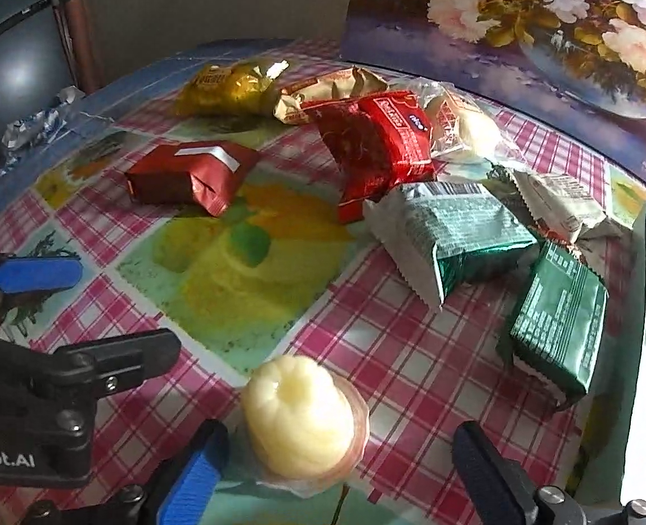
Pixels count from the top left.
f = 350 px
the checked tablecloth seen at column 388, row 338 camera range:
0.14 meters
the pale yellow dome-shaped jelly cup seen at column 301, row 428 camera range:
0.08 meters
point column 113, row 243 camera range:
0.19 meters
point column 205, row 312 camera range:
0.15 meters
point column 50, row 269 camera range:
0.15 meters
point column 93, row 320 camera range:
0.15 meters
